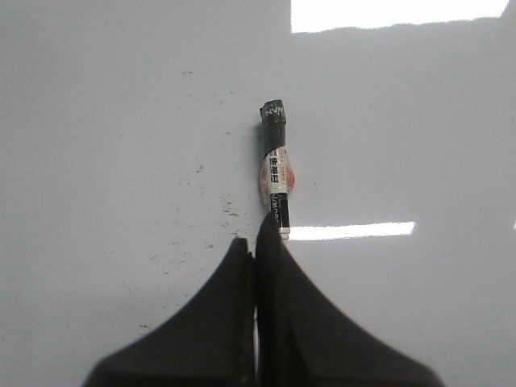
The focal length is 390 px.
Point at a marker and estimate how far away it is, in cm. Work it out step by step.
Pixel: (276, 175)
Endpoints: (261, 169), (291, 169)
Size in the image = 291 - 261 = 30 px
Real size ≈ 2.5 cm
Depth = focal length × real size / size in the image = 390 × 2.5 / 30 = 32.5 cm
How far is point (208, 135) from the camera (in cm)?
35.3
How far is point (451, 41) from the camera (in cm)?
37.1
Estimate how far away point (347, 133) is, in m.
0.35
